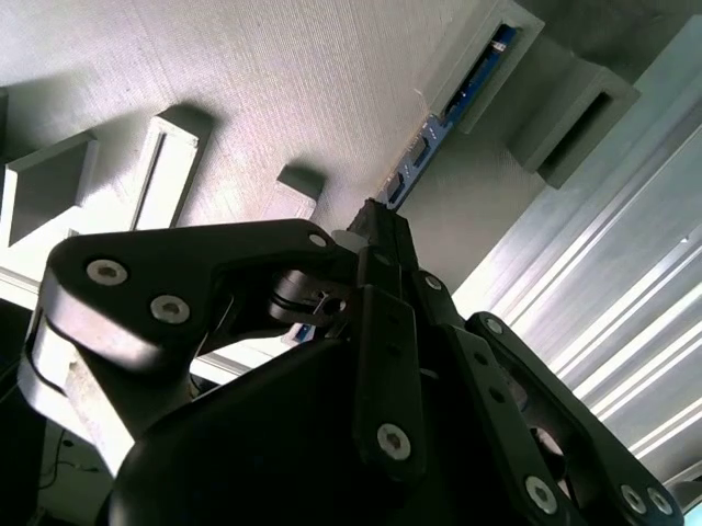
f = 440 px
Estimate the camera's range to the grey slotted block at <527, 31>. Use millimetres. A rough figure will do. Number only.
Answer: 117
